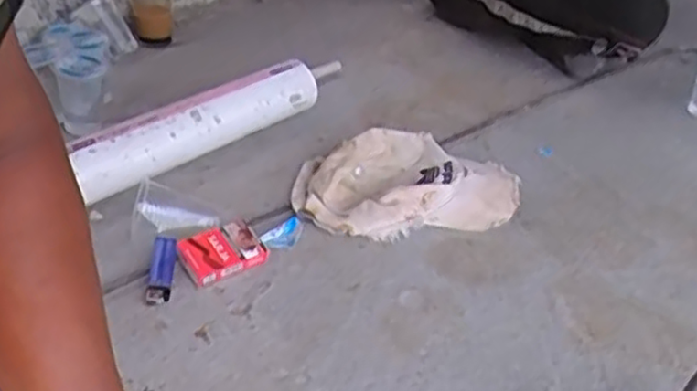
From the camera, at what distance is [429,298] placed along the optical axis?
2.627 feet

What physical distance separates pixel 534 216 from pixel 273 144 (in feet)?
1.264

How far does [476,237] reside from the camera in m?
0.896

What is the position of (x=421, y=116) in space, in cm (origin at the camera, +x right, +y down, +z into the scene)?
(12.6, -13.7, 123.4)

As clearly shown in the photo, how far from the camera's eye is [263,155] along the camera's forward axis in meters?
1.000

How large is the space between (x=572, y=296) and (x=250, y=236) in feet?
1.257

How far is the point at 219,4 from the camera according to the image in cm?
148.0

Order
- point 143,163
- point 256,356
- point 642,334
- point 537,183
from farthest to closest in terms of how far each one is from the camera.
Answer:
point 537,183
point 143,163
point 642,334
point 256,356

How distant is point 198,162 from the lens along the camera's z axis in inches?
38.46

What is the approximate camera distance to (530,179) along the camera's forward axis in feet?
3.383

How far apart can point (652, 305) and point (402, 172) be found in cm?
38.6

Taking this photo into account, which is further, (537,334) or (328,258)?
(328,258)

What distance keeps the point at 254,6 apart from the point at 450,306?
100.0cm

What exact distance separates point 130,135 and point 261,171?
7.14 inches

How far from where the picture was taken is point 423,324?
30.26 inches

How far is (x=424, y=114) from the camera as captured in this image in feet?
4.033

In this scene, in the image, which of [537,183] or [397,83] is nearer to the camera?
[537,183]

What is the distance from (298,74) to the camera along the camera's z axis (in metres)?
1.085

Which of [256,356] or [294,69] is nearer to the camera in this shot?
[256,356]

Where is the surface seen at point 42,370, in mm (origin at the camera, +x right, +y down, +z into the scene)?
(-163, 93, 379)

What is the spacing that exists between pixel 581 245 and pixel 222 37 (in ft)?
3.022

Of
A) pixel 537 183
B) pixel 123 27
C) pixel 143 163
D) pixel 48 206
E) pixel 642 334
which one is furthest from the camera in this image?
pixel 123 27

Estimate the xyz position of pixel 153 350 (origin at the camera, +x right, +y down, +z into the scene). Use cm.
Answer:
(-19.2, 15.3, 70.1)
